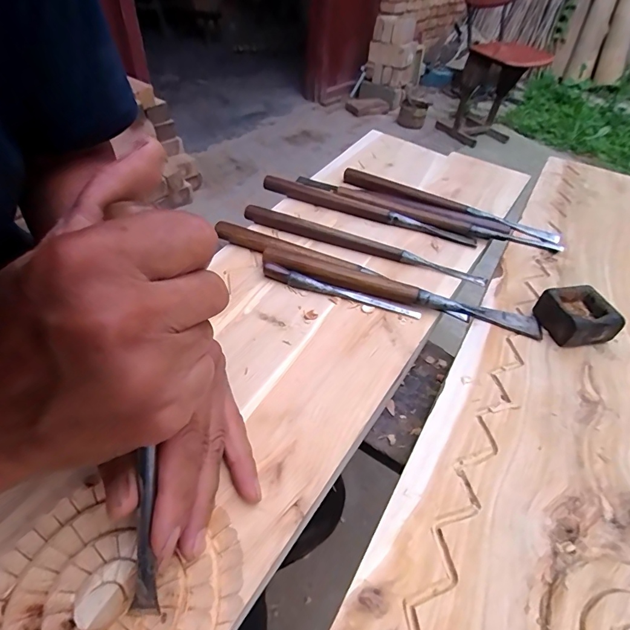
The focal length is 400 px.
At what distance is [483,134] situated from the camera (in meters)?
2.232

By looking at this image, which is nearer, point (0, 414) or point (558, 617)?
point (0, 414)

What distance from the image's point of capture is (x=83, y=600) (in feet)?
0.639

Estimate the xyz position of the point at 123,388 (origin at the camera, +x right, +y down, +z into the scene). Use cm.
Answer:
(-6.5, 2.5, 13.6)

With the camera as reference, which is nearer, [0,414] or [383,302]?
[0,414]

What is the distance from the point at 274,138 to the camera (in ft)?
7.052

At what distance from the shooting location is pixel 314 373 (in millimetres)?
307

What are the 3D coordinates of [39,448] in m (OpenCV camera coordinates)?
(-0.103, 0.050, 0.151)

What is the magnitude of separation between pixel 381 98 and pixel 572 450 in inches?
105.96

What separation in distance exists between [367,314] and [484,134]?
231.9 centimetres

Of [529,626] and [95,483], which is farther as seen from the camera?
[95,483]

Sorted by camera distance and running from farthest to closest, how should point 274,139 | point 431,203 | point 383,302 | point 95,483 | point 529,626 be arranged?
point 274,139 > point 431,203 > point 383,302 > point 95,483 > point 529,626

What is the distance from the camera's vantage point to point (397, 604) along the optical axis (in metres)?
0.202

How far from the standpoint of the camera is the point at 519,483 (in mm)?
248

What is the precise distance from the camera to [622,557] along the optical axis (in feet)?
0.738

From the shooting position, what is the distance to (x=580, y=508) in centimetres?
24.1

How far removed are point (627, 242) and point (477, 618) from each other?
1.409ft

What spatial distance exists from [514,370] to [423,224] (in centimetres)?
20.7

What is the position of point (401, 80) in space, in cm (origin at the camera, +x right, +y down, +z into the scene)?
(53.7, -145.3, 249.5)

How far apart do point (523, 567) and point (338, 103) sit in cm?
272.6

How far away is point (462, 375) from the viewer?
306 mm

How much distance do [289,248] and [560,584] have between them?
0.310 m

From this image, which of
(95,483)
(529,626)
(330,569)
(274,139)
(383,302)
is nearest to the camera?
(529,626)
